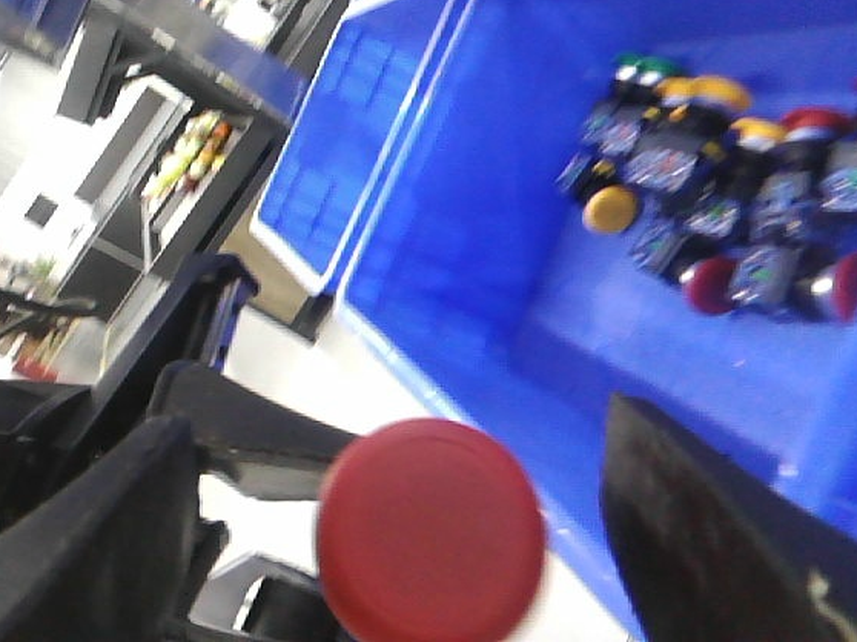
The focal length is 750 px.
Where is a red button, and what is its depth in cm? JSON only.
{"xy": [429, 512], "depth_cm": 12.0}
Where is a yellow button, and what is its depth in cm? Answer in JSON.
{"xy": [610, 211], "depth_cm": 56.2}
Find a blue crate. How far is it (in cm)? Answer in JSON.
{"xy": [512, 315], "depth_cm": 64.1}
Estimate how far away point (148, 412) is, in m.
0.19
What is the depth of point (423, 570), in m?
0.12
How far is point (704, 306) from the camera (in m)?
0.45
